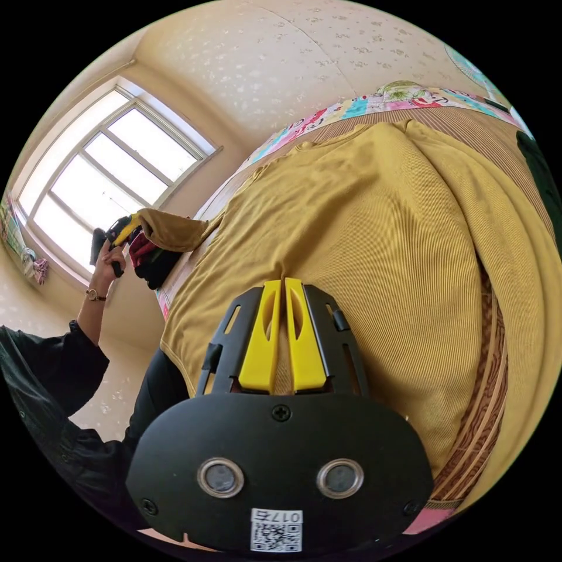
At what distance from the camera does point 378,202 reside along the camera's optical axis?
0.493 feet

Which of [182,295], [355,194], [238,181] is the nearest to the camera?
[355,194]

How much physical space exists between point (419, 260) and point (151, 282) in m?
0.873

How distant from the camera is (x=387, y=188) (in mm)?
152

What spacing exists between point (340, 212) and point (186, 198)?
167.8 cm

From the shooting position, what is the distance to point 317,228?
0.180 m

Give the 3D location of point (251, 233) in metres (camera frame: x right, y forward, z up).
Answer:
(-0.052, 0.269, 0.086)

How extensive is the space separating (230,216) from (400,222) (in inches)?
14.55

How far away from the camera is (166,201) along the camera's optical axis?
1.200 m

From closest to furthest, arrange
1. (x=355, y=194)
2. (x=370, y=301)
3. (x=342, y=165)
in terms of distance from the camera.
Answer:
(x=370, y=301) → (x=355, y=194) → (x=342, y=165)

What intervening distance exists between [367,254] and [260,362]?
12.2 cm

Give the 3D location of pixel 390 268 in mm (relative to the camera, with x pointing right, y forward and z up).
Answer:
(85, 112, 13)

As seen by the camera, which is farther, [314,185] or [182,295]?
[182,295]

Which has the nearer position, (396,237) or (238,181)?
(396,237)

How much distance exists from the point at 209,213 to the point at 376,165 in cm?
79.4

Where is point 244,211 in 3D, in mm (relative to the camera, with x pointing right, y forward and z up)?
(-83, 341, 163)

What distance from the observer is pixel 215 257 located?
305 mm

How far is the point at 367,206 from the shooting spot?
157 mm

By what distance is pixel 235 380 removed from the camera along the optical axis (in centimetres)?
6.1

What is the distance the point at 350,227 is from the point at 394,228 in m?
0.046

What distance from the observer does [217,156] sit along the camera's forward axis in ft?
4.470

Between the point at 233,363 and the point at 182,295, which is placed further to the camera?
the point at 182,295

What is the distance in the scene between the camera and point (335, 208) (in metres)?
0.180
